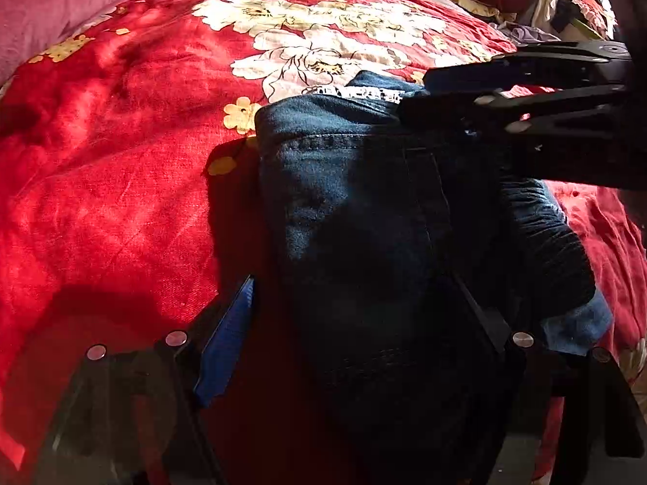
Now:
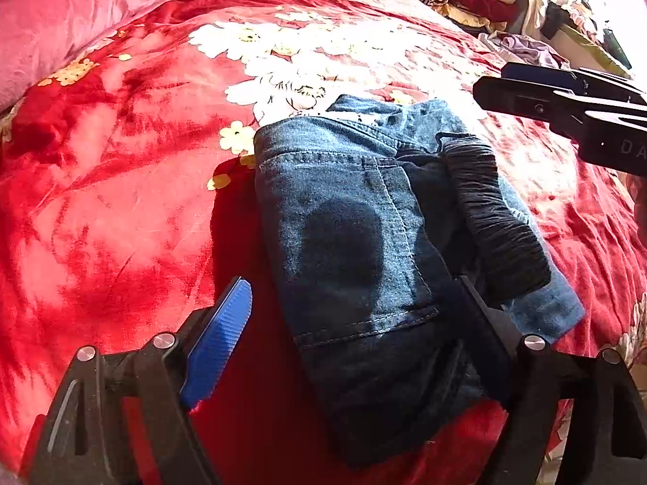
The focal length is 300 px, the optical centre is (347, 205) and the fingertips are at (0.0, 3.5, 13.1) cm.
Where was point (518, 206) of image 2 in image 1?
[555, 204]
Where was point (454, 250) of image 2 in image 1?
[493, 260]
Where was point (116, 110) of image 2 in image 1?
[110, 86]
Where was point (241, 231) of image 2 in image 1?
[247, 225]
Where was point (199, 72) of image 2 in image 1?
[202, 45]
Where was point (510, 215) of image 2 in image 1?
[555, 217]
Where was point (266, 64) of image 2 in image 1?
[276, 39]
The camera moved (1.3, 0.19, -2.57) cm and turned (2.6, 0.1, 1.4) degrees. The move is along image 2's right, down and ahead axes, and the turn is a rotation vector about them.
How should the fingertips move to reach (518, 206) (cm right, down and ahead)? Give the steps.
In image 1: (555, 204)
Lens distortion: too large to triangulate
Depth by eye ~ 21.0 cm
Right of the camera ~ 13.6 cm
Down from the camera ~ 0.1 cm
From the fingertips = (right, down, depth) - fingertips = (13.6, 0.1, 21.0) - (0.0, 3.5, 13.1) = (13.6, -3.4, 7.9) cm
Would the fingertips close on that exact spot? no
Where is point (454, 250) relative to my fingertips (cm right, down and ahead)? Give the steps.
In image 1: (493, 260)
Lens distortion: too large to triangulate
Depth by eye ~ 14.4 cm
Right of the camera ~ 5.4 cm
Down from the camera ~ 2.3 cm
From the fingertips = (right, down, depth) - fingertips = (5.4, 2.3, 14.4) - (0.0, 3.5, 13.1) = (5.4, -1.2, 1.3) cm
Would the fingertips close on that exact spot? no
